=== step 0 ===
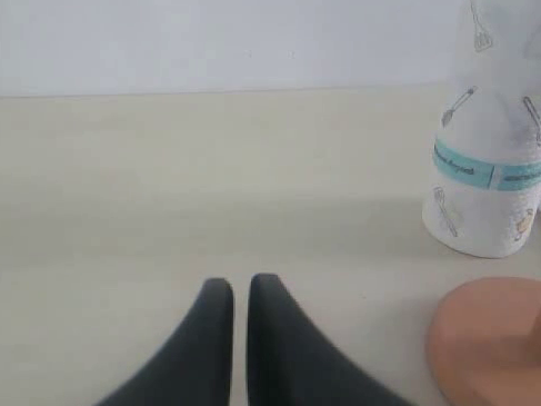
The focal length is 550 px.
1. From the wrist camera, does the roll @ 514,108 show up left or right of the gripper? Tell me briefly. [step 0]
Right, judging by the image.
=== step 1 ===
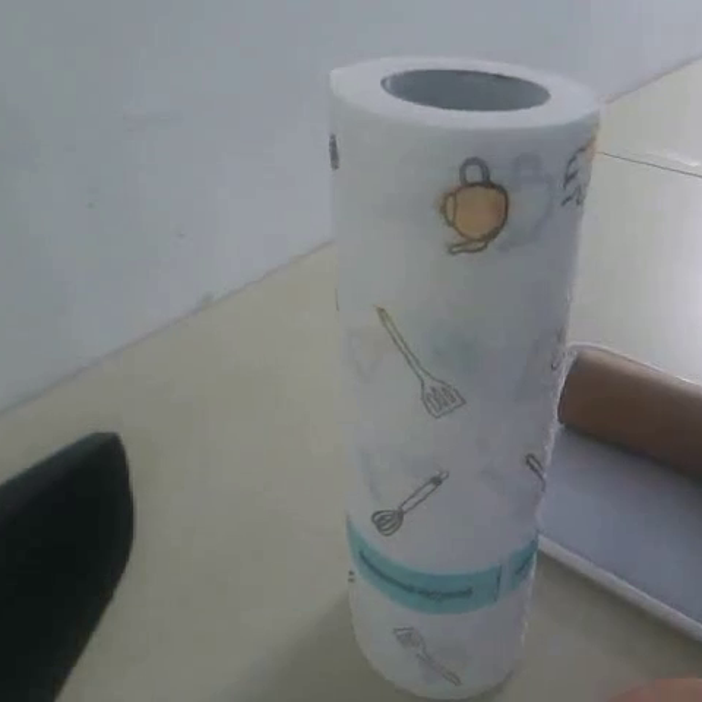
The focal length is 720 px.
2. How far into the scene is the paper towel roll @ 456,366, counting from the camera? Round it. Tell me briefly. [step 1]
21 cm or so.
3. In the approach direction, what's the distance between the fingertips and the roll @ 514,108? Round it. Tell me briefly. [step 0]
Roughly 25 cm ahead of the tips.
